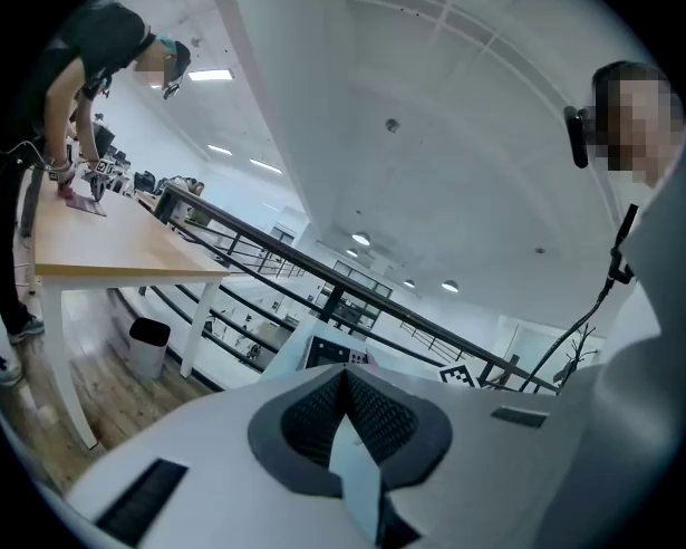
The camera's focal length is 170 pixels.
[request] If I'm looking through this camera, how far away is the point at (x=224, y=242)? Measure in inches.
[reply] Roughly 82.5 in
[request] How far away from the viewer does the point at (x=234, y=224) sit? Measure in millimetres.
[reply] Roughly 878 mm
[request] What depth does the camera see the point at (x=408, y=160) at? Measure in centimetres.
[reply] Roughly 240.2 cm
